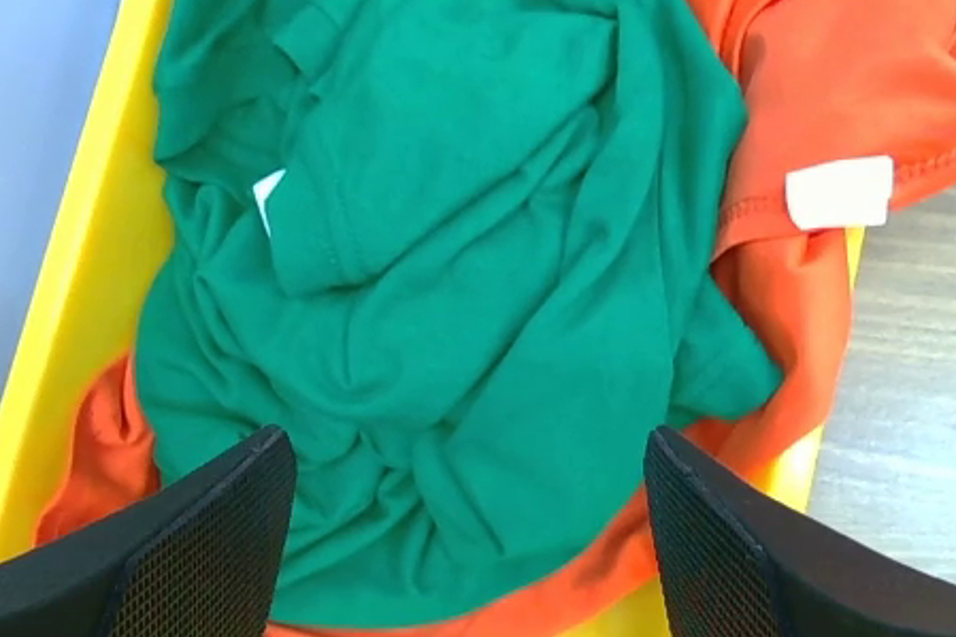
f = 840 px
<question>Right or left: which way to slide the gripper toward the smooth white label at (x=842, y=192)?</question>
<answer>right</answer>
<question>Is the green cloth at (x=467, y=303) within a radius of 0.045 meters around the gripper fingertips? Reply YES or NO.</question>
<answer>NO</answer>
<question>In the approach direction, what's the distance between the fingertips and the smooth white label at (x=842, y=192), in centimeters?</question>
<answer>8.8</answer>
